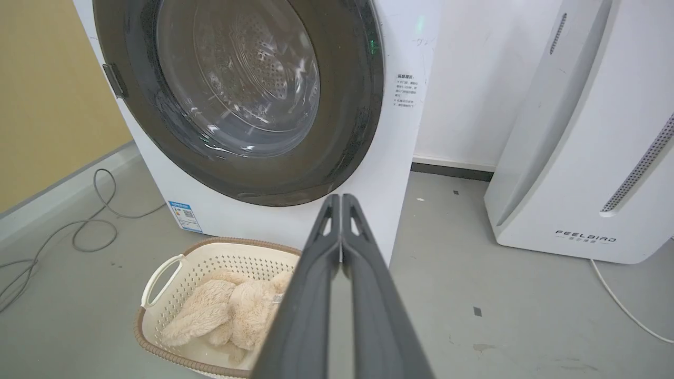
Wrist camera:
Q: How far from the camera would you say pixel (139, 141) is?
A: Approx. 0.577 m.
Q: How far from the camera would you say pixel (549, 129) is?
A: Approx. 0.538 m.
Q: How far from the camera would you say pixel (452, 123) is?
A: Approx. 0.881 m.
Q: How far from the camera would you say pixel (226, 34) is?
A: Approx. 0.422 m.
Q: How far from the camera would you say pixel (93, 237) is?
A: Approx. 0.784 m.
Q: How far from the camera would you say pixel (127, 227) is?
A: Approx. 0.814 m.
